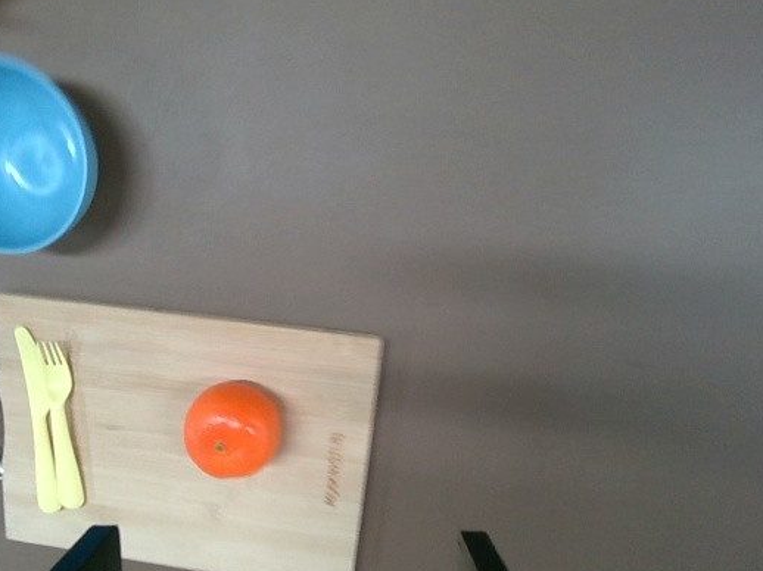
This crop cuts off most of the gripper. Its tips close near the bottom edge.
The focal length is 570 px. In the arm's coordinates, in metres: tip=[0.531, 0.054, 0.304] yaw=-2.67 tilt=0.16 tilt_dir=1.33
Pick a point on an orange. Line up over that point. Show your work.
Orange: at (234, 420)
Where the gripper would land: (353, 344)
Error right in the picture ≈ -0.086 m
Error up in the picture ≈ -0.048 m
Picture right, in the arm's axes = (cos(yaw), sin(yaw)) = (cos(-2.67), sin(-2.67)) = (-0.891, -0.454)
Picture up, in the arm's axes = (-sin(yaw), cos(yaw)) = (0.454, -0.891)
Move = error right × picture right + error up × picture up = -0.086 × (-0.891, -0.454) + (-0.048) × (0.454, -0.891) = (0.055, 0.082) m
Goal = tip + move = (0.531, 0.054) + (0.055, 0.082) = (0.586, 0.136) m
Distance to move = √(0.055² + 0.082²) = 0.099 m
Already lined up (within 0.02 m)? 0.099 ≥ 0.02, so no
